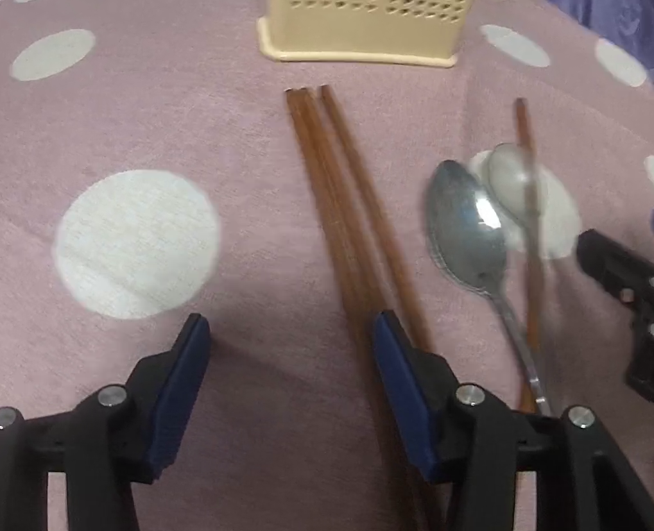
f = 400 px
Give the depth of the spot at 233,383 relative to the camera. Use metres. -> It's about 0.122m away.
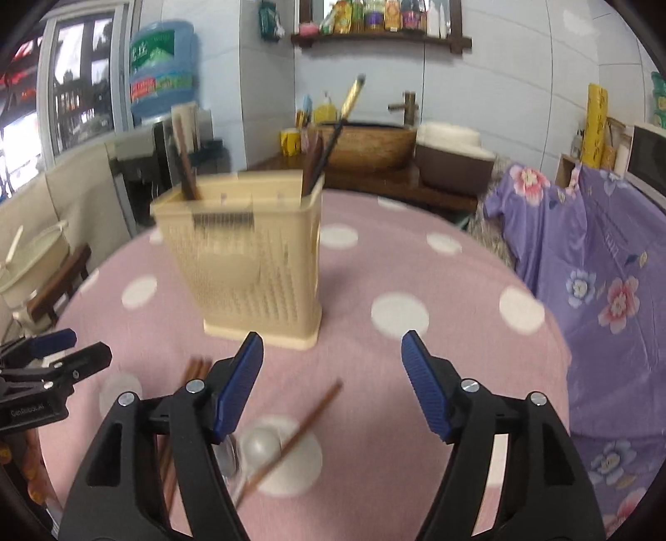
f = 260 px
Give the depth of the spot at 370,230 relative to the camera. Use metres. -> It's about 0.457m away.
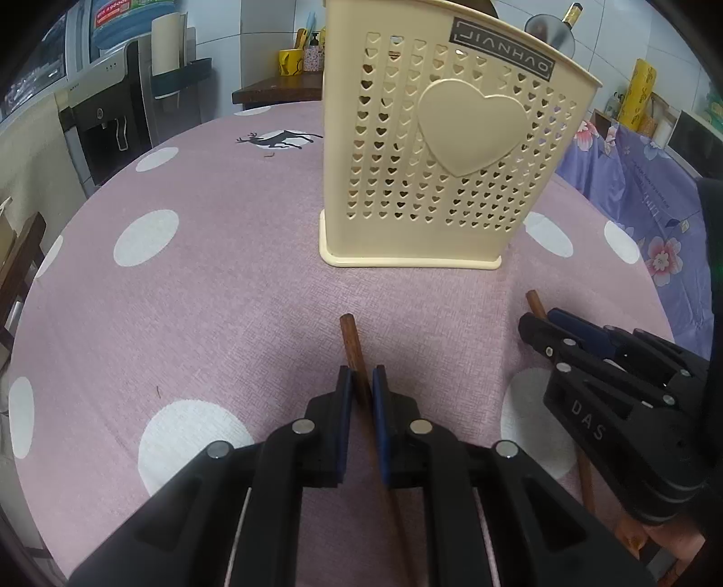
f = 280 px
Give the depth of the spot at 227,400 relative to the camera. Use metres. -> It's about 0.117m away.
